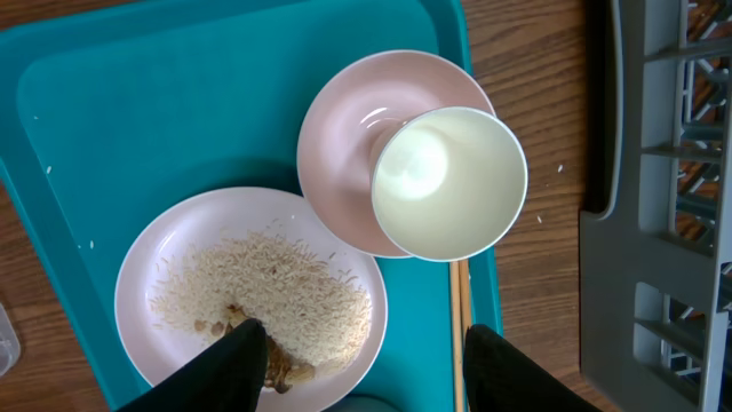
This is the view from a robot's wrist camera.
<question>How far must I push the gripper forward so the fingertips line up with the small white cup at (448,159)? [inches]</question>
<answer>Approximately 6.5 inches</answer>
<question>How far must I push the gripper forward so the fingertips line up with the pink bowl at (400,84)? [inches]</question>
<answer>Approximately 6.4 inches</answer>
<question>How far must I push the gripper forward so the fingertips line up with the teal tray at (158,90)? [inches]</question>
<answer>Approximately 6.8 inches</answer>
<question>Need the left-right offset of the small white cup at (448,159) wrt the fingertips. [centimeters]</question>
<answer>Right 5.5 centimeters</answer>
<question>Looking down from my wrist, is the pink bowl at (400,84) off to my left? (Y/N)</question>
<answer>N</answer>
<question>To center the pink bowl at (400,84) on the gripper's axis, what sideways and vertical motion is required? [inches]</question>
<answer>Right 0.8 inches, then up 1.6 inches</answer>
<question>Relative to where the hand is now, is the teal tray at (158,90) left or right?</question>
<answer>Left</answer>
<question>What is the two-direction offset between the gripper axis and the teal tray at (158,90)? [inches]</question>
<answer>Left 5.2 inches, then up 1.4 inches</answer>
